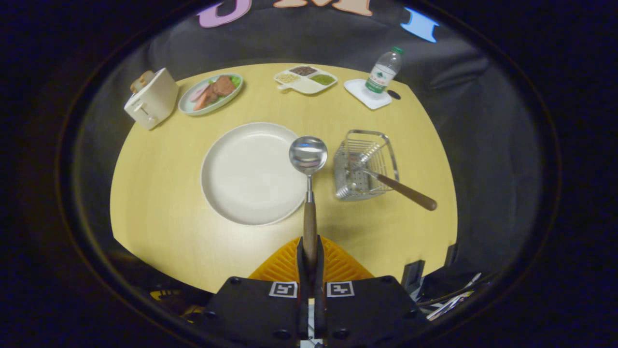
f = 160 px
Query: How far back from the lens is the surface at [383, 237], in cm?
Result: It's roughly 27.5 cm from the lens.
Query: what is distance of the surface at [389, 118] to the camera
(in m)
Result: That's 0.392 m.
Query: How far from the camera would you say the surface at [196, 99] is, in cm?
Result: Somewhere near 31.5 cm.
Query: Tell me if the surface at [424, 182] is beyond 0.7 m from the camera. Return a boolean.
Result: false
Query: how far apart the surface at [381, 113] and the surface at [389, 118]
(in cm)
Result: Roughly 3.0 cm in a straight line.
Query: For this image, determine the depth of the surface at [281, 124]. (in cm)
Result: I'd say 32.7 cm.
